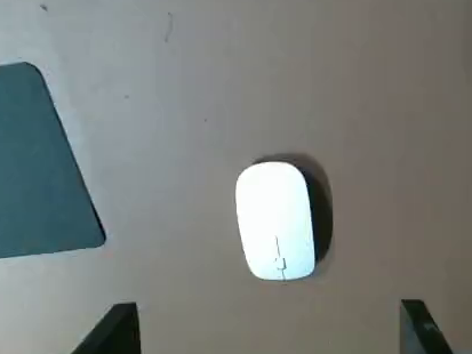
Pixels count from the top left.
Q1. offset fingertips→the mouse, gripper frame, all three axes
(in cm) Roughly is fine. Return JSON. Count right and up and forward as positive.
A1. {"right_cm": -1, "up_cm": 0, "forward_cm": 19}

